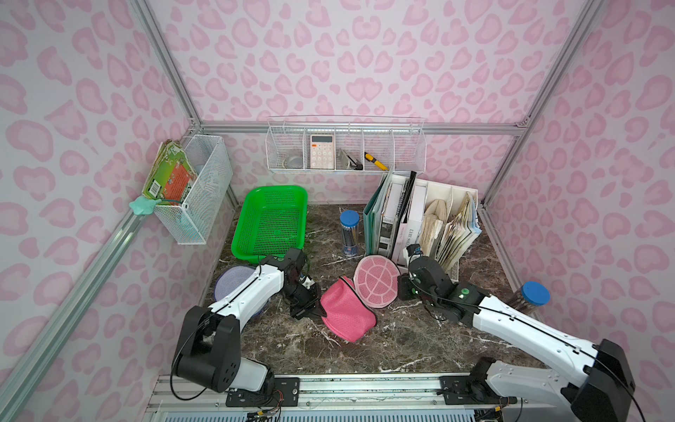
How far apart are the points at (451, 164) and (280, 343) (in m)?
0.955
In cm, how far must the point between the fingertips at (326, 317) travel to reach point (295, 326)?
14.2
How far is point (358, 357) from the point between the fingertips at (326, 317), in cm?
16.4
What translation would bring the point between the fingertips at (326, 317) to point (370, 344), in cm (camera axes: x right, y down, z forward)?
13.7, 10.1, 3.8
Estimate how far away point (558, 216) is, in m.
0.871
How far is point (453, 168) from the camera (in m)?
1.138
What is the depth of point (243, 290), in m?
0.523
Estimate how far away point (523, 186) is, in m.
1.026
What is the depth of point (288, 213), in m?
1.189
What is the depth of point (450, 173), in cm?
115.9
